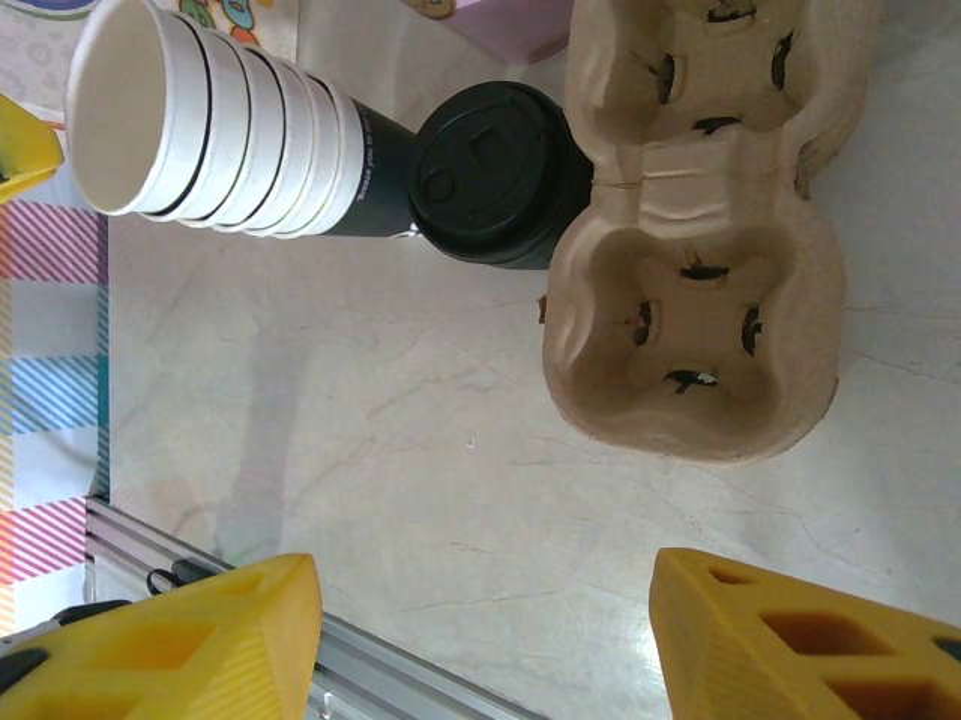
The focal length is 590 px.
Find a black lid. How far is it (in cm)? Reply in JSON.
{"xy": [496, 149], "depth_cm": 27.5}
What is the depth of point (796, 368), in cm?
20.0
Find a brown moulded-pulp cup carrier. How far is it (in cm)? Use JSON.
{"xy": [692, 333], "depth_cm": 26.0}
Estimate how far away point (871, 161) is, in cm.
25.6
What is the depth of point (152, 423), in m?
0.628
